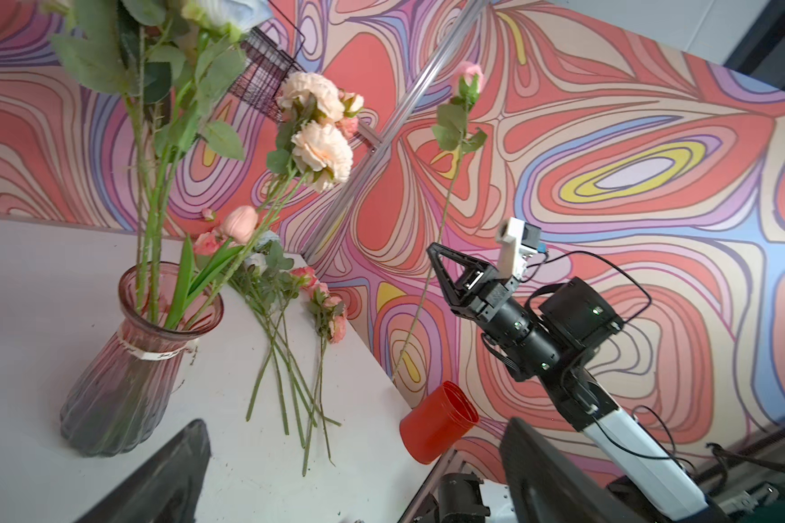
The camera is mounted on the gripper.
The red cup seen at column 444, row 417 and the purple vase seen at column 114, row 408 sit about 0.580 metres from each other.
Between the red cup seen at column 444, row 417 and the purple vase seen at column 114, row 408, the more distant from the lens is the red cup.
The maximum extent of the red cup seen at column 444, row 417 is roughly 0.181 metres.
Relative to the camera, the pink rose seen at column 237, row 227 sits at a depth of 0.337 metres.
